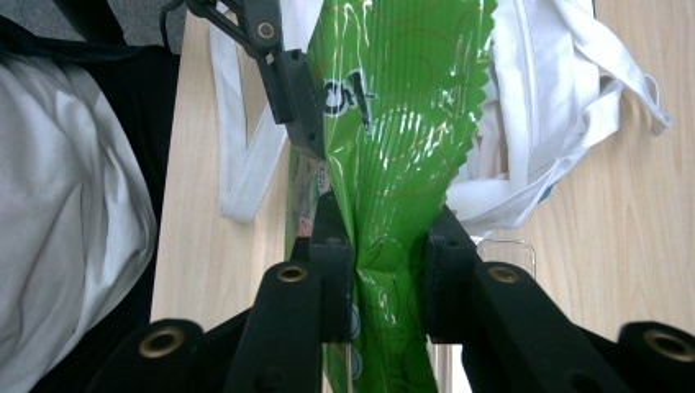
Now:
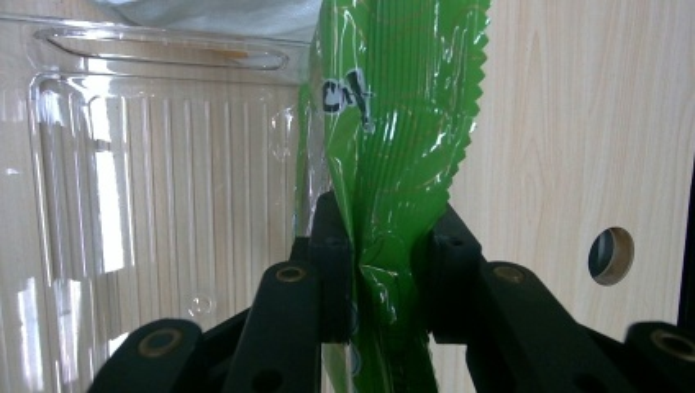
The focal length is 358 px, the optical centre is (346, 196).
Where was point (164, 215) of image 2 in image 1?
hidden
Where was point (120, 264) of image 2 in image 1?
hidden
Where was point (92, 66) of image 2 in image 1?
hidden
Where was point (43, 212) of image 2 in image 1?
hidden
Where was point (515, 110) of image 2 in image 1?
[619, 261]
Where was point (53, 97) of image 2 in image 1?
hidden
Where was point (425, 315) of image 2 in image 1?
on the gripper
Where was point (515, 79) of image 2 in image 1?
[616, 238]
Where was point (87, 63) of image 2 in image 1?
hidden
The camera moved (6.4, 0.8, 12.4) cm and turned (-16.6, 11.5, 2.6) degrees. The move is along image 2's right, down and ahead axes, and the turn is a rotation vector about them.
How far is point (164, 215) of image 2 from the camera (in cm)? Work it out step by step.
Match in image 1: hidden, so can't triangulate
Depth ≈ 19.6 cm
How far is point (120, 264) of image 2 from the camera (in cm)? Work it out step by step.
Match in image 1: hidden, so can't triangulate
Depth ≈ 19.3 cm
